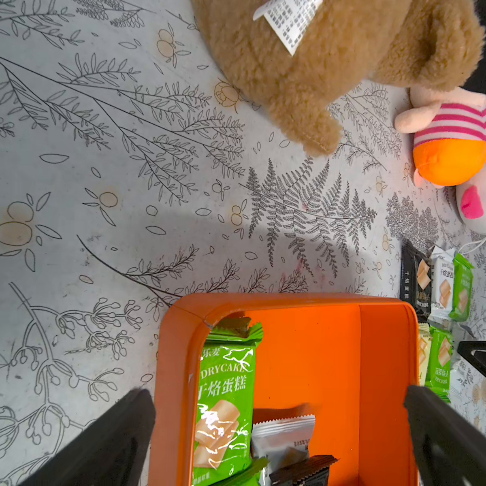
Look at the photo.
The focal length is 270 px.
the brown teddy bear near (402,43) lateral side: Right.
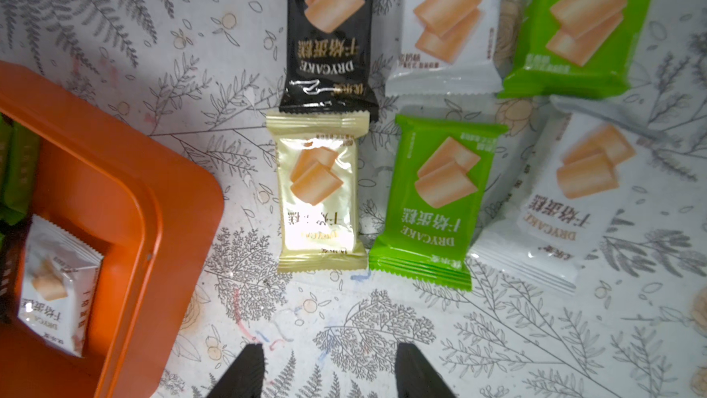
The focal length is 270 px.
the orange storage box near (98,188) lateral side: Left.
